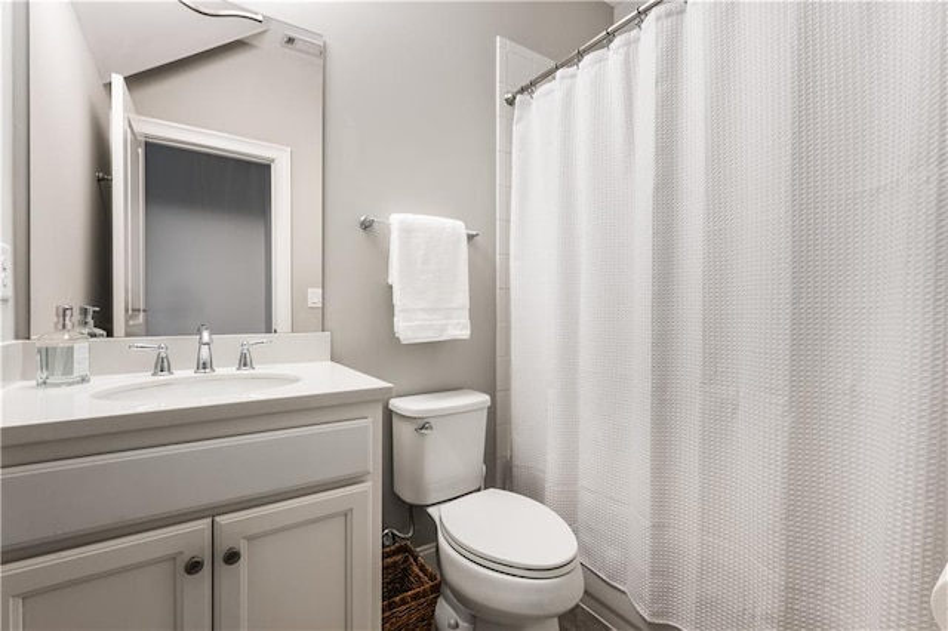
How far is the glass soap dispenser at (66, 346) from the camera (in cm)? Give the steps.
Edge pixels: (63, 305), (63, 385)
Real size ≈ 17.7 cm
Apparent size = 385 - 305 = 80 px
Focal length ≈ 420 px
Distance = focal length * real size / apparent size = 420 * 17.7 / 80 = 92.9 cm
